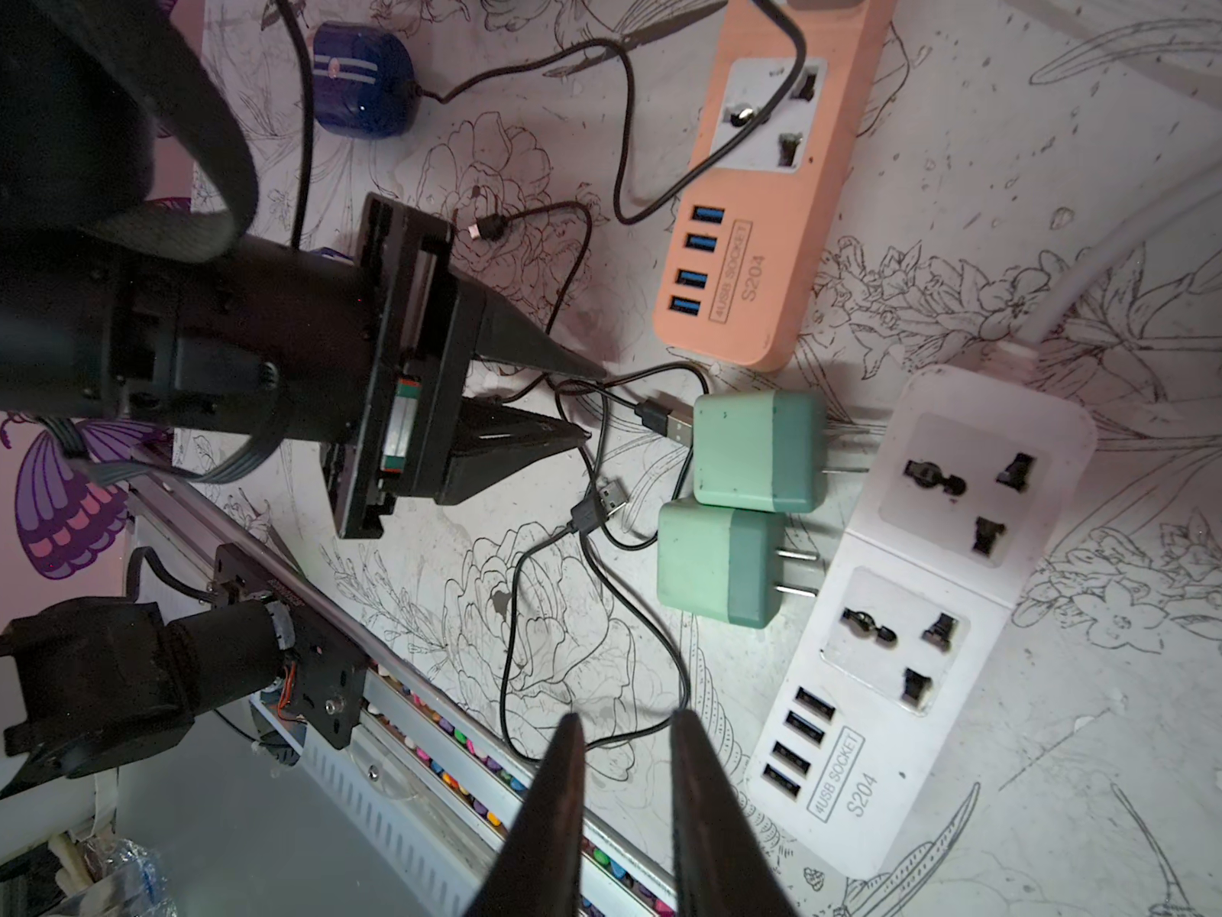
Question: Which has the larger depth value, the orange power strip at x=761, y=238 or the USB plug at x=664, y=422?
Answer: The USB plug

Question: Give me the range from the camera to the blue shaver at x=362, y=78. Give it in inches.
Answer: 11.3 in

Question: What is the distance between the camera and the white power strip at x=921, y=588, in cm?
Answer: 16.0 cm

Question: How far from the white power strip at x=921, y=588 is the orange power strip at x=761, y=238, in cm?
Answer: 11.9 cm

